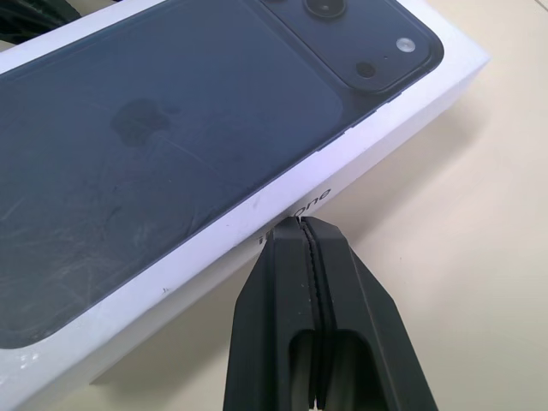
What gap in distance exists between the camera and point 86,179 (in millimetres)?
89

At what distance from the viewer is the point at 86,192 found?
3.44 inches

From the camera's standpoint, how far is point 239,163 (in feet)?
0.301

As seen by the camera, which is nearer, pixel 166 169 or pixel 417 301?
pixel 166 169

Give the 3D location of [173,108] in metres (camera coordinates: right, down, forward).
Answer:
(-0.028, -0.028, 0.098)

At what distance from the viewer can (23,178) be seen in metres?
0.088

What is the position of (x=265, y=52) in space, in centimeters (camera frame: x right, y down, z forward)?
(-0.1, -4.8, 10.6)

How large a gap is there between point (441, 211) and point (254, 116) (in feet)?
0.288

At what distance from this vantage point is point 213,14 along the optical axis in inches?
4.39

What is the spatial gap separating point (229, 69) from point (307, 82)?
0.080 feet

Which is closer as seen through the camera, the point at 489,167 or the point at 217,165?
the point at 217,165

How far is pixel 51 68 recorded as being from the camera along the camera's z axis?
0.330 feet

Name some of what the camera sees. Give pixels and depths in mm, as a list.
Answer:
- lid (170,146): 93 mm

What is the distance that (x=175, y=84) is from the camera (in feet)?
0.331

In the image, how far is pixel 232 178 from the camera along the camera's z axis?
3.56 inches

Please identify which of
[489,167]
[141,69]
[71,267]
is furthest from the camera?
[489,167]

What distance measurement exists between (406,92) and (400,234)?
0.055 metres

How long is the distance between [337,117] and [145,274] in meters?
0.068
